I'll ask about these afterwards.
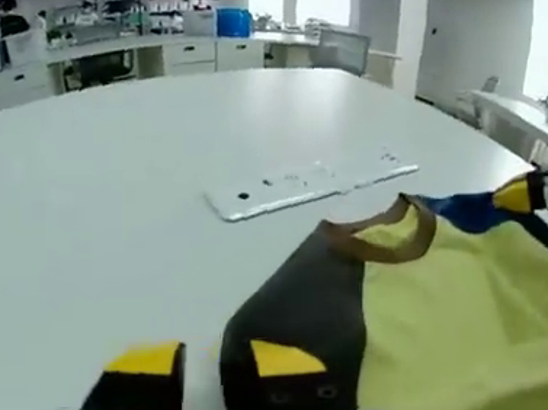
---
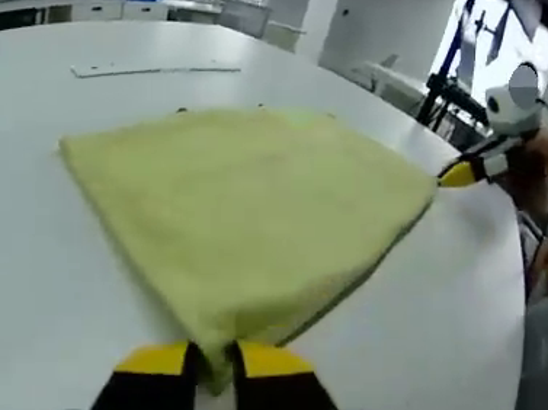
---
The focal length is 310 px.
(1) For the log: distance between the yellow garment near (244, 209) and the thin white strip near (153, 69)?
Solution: 33.0 cm.
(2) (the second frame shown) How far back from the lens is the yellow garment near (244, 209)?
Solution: 20.0 cm.
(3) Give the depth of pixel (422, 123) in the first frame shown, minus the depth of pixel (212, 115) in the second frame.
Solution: 30.3 cm.
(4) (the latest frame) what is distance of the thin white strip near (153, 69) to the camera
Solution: 40.3 cm.
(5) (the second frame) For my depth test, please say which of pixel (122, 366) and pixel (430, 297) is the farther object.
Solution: Pixel (430, 297).
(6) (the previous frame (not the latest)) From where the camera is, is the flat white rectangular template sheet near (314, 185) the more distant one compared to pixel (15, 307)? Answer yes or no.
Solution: Yes.
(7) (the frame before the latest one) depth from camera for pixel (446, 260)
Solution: 23.6 cm.
